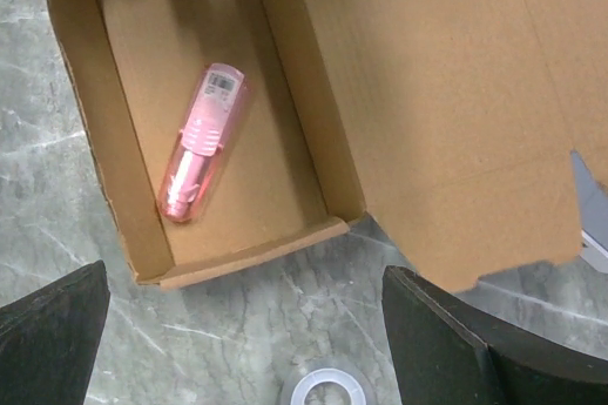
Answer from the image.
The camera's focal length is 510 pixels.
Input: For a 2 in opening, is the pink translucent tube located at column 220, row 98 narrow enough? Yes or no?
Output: yes
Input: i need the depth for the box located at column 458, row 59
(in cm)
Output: ~21.2 cm
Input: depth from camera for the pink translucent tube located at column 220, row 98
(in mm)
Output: ~265 mm
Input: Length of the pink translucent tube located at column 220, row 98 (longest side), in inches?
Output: ~3.4 in
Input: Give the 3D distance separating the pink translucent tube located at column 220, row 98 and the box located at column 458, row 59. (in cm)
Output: ~11.7 cm
